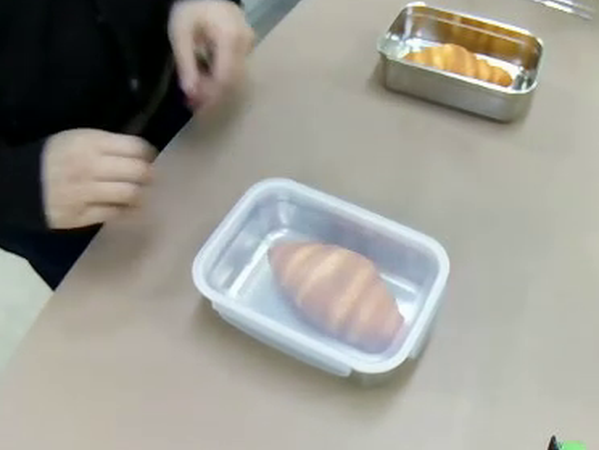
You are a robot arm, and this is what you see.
greater camera distance (point (x=155, y=16), point (x=421, y=241)) ... Point (x=155, y=16).
the lidded container @ (x=322, y=271) or point (x=285, y=23) nearer camera ... The lidded container @ (x=322, y=271).
point (x=195, y=71) z distance from camera ... 22.7 inches.
point (x=242, y=204) depth ... 20.1 inches.
point (x=594, y=349) depth (from camera) ... 18.3 inches.
